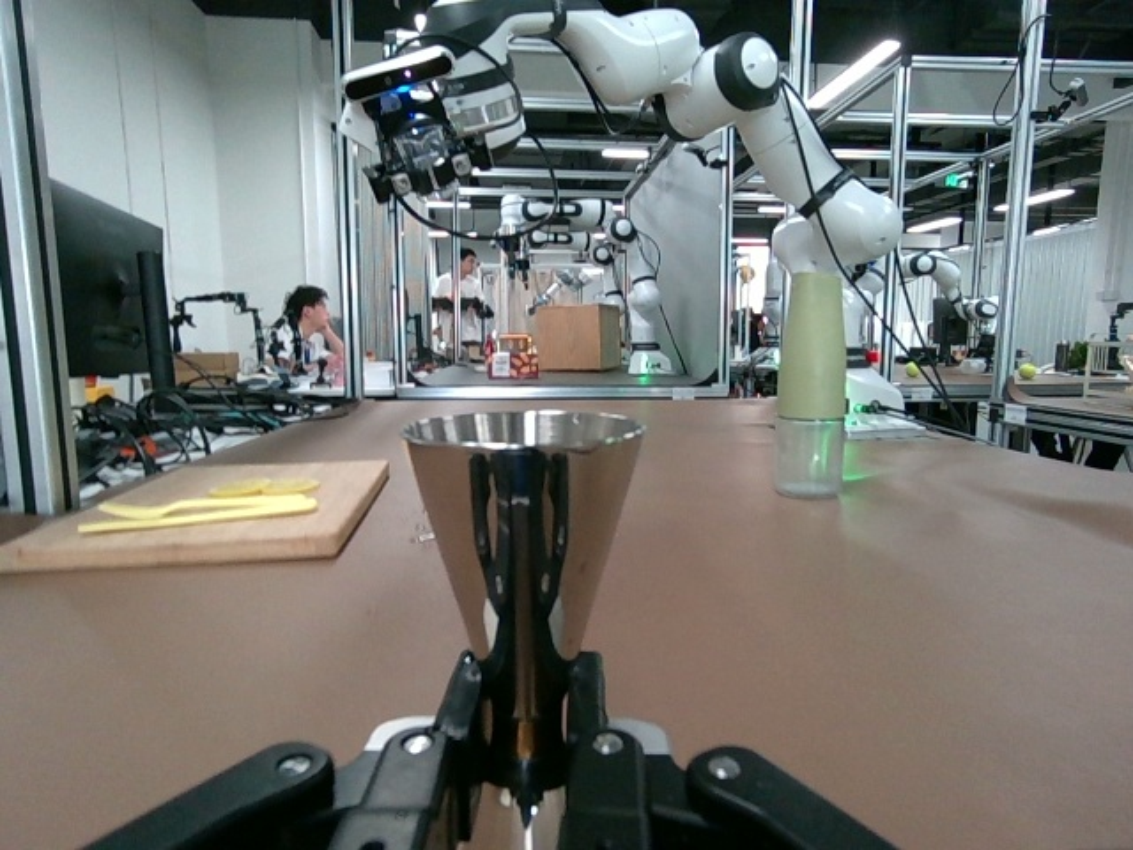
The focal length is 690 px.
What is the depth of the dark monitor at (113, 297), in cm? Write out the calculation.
Physical size ≈ 30.7 cm
Endpoints: (106, 204), (119, 375)
Size in the image = √((119 − 106)² + (375 − 204)²) = 171 px
Depth = focal length × physical size ÷ size in the image = 690 × 30.7 ÷ 171 = 123.9 cm
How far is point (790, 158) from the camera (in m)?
0.96
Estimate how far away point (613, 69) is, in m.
0.80
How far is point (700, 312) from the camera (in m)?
2.84
